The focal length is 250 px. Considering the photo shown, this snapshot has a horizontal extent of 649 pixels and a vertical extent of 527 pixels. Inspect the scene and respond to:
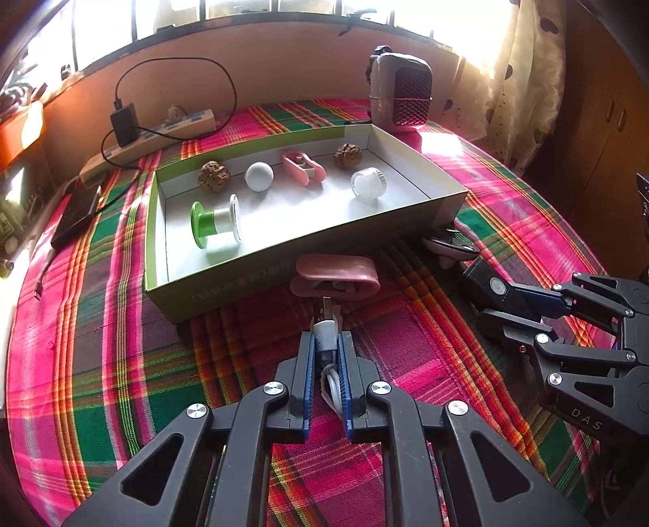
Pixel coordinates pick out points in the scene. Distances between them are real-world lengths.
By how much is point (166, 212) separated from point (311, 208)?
135 mm

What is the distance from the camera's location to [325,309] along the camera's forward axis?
132 millimetres

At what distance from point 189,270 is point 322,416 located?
0.12 metres

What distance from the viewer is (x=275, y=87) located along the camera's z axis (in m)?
0.41

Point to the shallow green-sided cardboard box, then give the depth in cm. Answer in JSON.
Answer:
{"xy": [227, 280], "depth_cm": 12.5}

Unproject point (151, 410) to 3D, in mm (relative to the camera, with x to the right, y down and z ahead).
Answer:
(-96, 75, 99)

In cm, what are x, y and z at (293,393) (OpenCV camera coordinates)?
(-1.0, 4.0, 7.7)

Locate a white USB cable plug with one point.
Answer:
(325, 330)

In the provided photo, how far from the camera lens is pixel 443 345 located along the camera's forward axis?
0.13 meters

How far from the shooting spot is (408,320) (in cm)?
14.4

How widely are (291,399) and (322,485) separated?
5.9 cm

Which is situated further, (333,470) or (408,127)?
(408,127)

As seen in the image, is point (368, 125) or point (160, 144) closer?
point (368, 125)

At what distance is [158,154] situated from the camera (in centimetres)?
28.4

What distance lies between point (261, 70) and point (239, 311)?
1.615 ft

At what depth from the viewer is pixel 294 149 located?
0.24 m

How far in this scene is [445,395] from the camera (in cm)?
11.5

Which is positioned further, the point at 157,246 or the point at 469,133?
the point at 469,133

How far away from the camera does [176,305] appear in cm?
11.9

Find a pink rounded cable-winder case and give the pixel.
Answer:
[337, 278]
